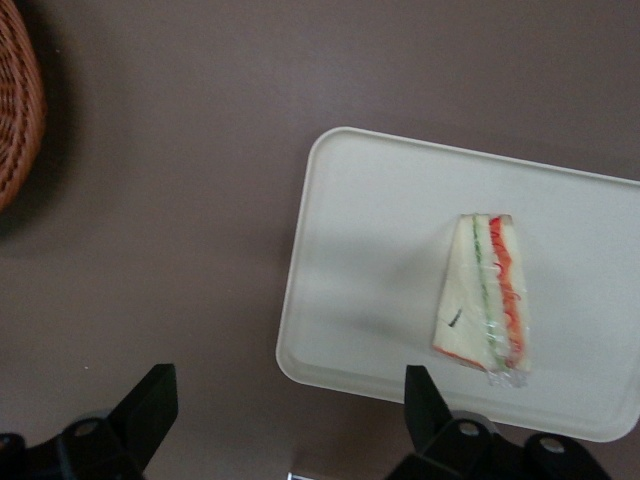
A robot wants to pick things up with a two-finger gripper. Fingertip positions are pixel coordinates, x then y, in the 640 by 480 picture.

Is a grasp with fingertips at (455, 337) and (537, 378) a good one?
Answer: Yes

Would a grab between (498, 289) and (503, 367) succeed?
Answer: No

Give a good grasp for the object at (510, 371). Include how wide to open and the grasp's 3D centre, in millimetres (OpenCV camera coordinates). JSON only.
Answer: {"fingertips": [[461, 363], [531, 369]], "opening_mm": 57, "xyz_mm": [143, 100, 318]}

